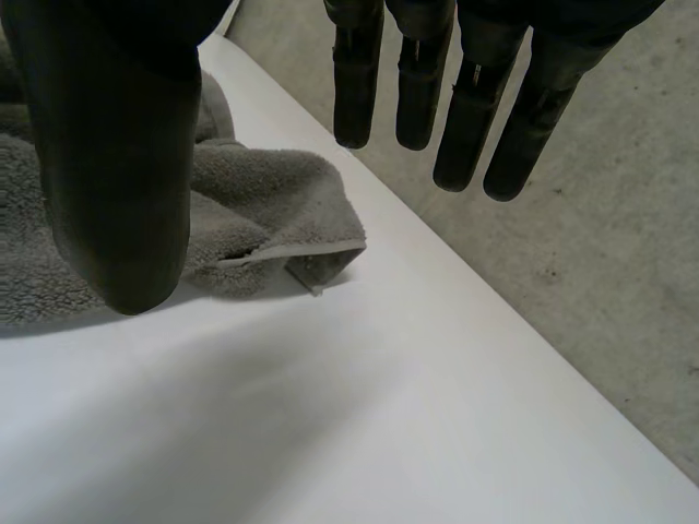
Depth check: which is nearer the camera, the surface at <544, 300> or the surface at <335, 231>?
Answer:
The surface at <335, 231>
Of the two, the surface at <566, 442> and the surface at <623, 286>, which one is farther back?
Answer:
The surface at <623, 286>
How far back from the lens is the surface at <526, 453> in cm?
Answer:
38.0 centimeters
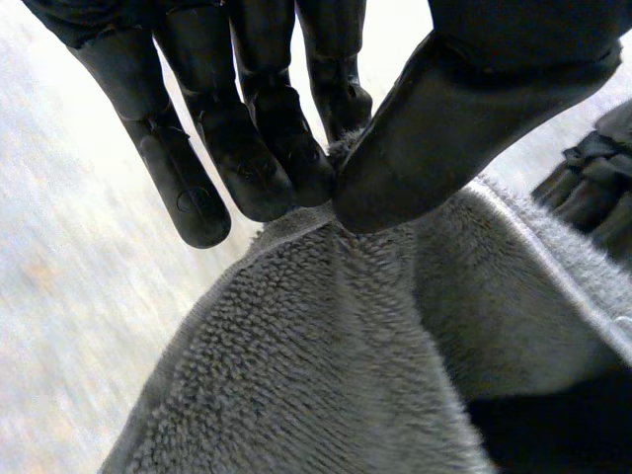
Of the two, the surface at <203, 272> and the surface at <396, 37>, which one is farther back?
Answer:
The surface at <396, 37>
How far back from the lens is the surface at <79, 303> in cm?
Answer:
54.5 centimeters
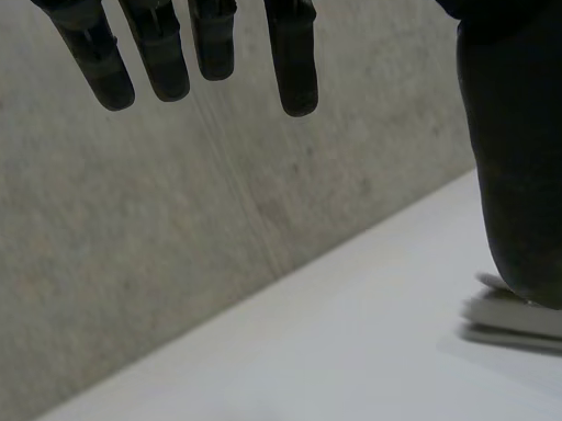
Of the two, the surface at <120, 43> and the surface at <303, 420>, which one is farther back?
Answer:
The surface at <120, 43>
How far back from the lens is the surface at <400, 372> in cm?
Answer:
33.8 centimeters
